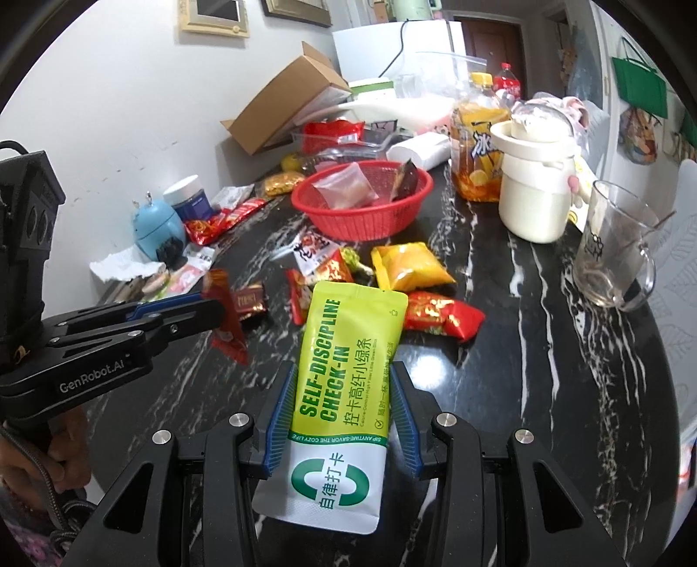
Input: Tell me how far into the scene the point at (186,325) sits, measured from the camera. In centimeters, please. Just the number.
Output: 12.9
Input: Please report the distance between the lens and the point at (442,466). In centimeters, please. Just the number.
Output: 6.3
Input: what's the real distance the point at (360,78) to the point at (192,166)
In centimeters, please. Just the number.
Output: 80.2
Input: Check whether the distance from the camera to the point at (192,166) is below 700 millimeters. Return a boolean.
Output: True
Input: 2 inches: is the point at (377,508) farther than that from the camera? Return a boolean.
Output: True
